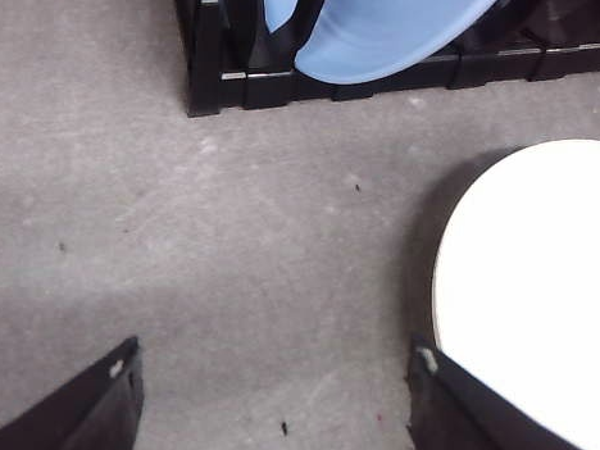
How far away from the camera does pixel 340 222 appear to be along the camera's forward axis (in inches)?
11.57

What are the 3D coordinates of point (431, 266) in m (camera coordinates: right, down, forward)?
(0.066, 0.021, 0.298)

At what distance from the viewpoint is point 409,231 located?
0.302m

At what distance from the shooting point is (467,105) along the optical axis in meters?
0.343

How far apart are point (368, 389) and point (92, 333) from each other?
0.404ft

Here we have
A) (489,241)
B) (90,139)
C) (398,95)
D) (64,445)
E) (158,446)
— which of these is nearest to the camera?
(64,445)

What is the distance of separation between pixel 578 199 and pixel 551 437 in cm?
26.7

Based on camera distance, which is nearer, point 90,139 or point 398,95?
point 90,139

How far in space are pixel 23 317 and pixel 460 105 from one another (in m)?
0.256

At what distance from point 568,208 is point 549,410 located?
4.36 inches

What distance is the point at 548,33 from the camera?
34.4cm

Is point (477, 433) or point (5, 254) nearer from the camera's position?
point (477, 433)

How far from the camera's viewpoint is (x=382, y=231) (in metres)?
0.298

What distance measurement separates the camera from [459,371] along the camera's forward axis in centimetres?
11.2

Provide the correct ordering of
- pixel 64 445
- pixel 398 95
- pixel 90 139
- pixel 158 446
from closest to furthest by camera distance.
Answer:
pixel 64 445
pixel 158 446
pixel 90 139
pixel 398 95

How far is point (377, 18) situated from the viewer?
0.284 meters

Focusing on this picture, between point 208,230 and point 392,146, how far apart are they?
4.47 inches

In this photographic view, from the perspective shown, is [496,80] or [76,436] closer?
[76,436]

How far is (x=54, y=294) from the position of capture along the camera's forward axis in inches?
9.75

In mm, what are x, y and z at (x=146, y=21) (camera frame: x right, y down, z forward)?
(-84, -112, 314)

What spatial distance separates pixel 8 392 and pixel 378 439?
6.09 inches

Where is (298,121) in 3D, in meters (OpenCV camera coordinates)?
(-0.001, -0.056, 0.312)

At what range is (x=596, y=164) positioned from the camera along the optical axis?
32.4cm
